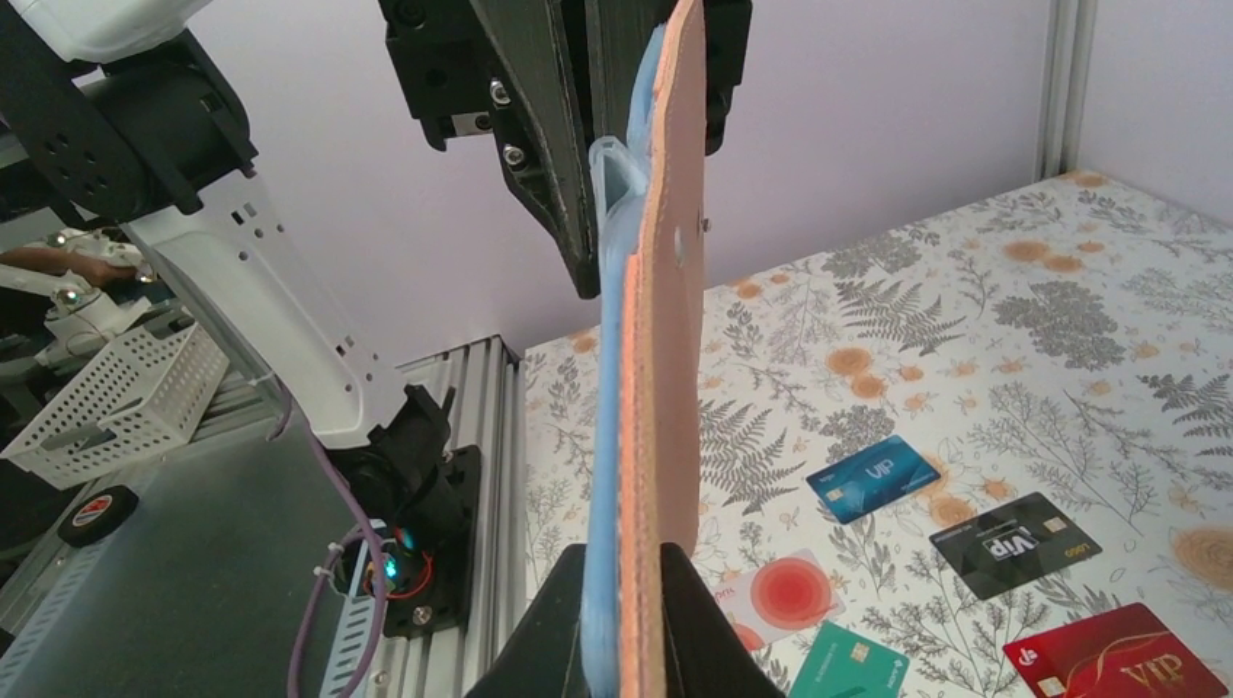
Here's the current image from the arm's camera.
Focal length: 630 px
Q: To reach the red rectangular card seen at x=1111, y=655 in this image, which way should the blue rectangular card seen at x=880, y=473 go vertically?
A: Down
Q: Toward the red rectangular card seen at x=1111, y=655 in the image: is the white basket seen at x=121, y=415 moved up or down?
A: Down
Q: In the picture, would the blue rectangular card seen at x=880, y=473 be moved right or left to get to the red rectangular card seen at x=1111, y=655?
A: Right
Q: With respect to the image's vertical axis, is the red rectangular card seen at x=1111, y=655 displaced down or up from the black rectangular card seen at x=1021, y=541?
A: Down
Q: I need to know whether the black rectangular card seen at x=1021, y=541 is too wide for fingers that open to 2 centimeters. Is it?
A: Yes
